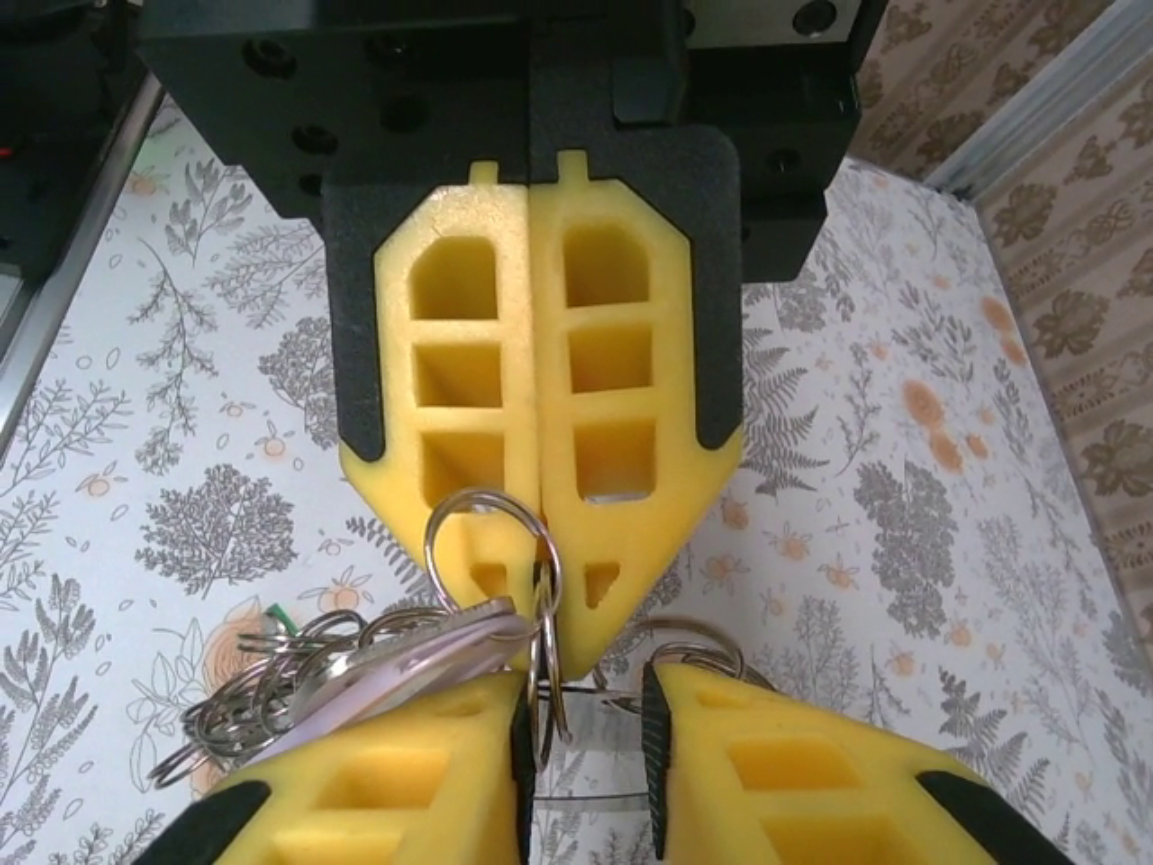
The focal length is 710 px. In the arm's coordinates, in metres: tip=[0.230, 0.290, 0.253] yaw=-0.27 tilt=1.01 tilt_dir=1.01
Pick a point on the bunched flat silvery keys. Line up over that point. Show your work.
Bunched flat silvery keys: pixel (406, 662)
Where the gripper would land: (346, 786)
Error right in the picture ≈ -0.026 m, ignoring height (the point only appears right of the landing spot because of the viewpoint)
Error up in the picture ≈ 0.001 m
Picture right, in the arm's axes = (cos(yaw), sin(yaw)) = (cos(-0.27), sin(-0.27)) = (0.964, -0.267)
Picture up, in the arm's axes = (-sin(yaw), cos(yaw)) = (0.267, 0.964)
Move = error right × picture right + error up × picture up = -0.026 × (0.964, -0.267) + 0.001 × (0.267, 0.964) = (-0.025, 0.008) m
Target = tip + move = (0.230, 0.290) + (-0.025, 0.008) = (0.205, 0.298) m
Length of the move = √((-0.025)² + 0.008²) = 0.026 m
Lined up to begin with (within 0.02 m)? 0.026 ≥ 0.02, so no
